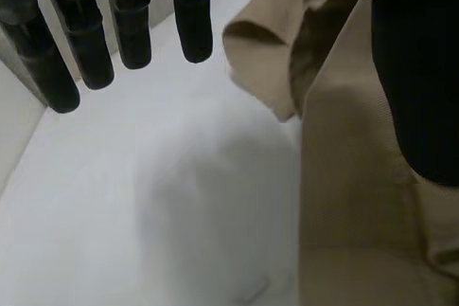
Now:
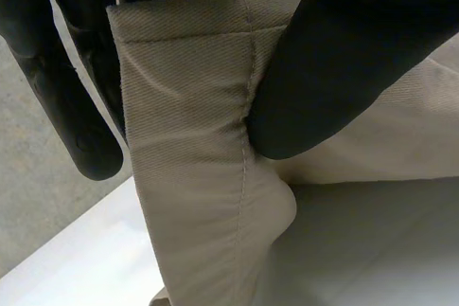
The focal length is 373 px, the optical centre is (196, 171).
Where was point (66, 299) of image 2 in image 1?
[161, 77]
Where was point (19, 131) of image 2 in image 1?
out of view
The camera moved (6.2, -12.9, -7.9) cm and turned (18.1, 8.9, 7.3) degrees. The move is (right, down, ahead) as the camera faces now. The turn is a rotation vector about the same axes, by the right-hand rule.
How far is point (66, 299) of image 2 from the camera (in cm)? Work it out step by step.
In image 1: (161, 77)
Lens distortion: small
Without the rotation = (161, 77) rotated by (-18.1, -8.9, -7.3) degrees = (98, 205)
Parallax in y = 205 - 299 = -94 px
Pixels from centre = 205 - 171 = 34 px
Depth = (focal length * move down - pixels from centre * move ahead) / parallax = (373 * (-12.9) - 34 * (-7.9)) / (-94) = (-4811.7 - (-268.6)) / (-94) = -4543.1 / (-94) = 48.3 cm
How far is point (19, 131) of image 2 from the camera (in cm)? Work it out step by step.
In image 1: out of view, so can't triangulate
Depth by eye ~ 66.5 cm
